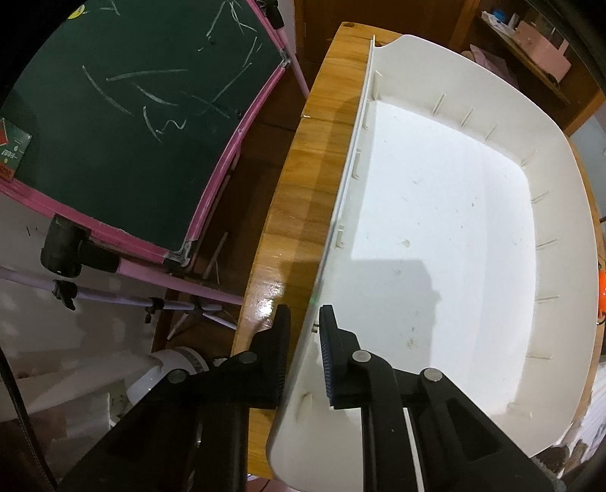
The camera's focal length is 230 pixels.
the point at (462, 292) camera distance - 156 mm
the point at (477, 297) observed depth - 154 mm
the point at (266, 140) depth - 943 mm
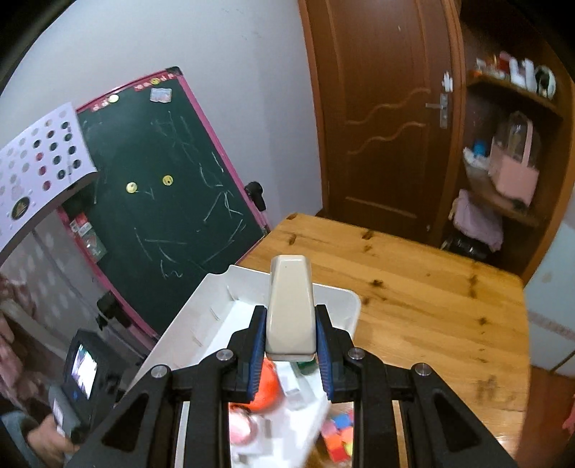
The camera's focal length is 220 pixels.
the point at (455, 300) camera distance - 334 mm
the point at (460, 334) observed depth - 283 mm
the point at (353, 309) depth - 289 mm
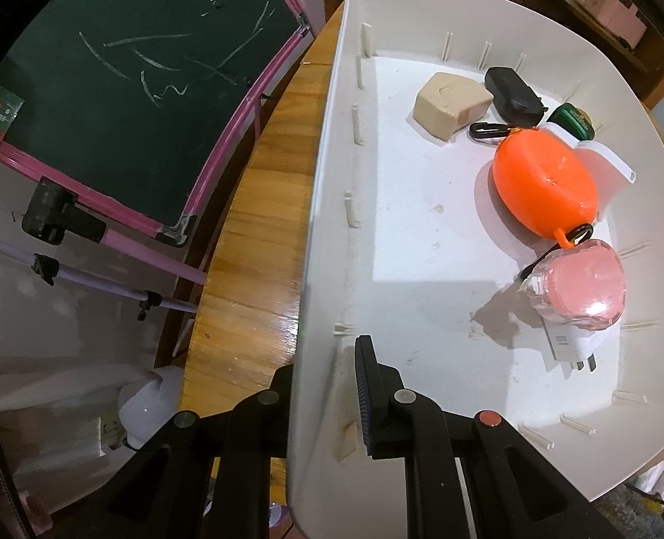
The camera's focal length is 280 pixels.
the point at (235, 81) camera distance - 330 mm
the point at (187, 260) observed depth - 766 mm
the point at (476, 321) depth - 139 mm
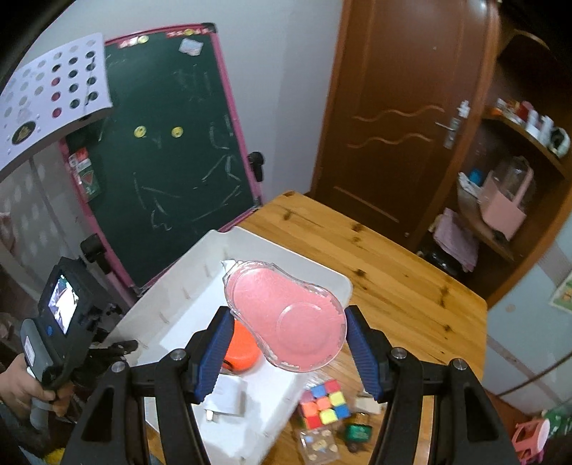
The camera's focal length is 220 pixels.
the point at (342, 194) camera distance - 1563 mm
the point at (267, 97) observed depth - 833 mm
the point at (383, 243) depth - 514 mm
